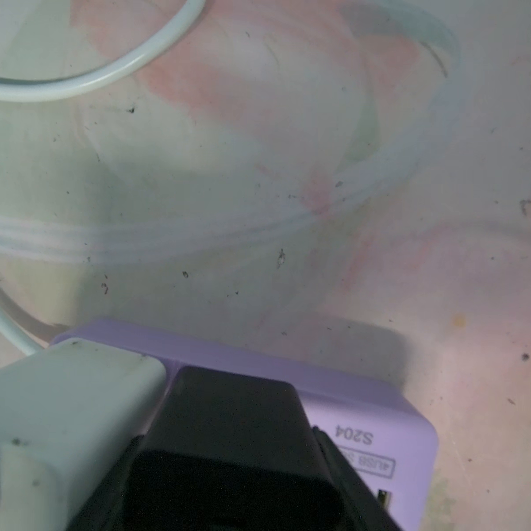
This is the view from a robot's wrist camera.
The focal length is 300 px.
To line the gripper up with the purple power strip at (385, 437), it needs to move 6.1cm right.
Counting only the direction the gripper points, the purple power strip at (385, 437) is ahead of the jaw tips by 1.3cm.
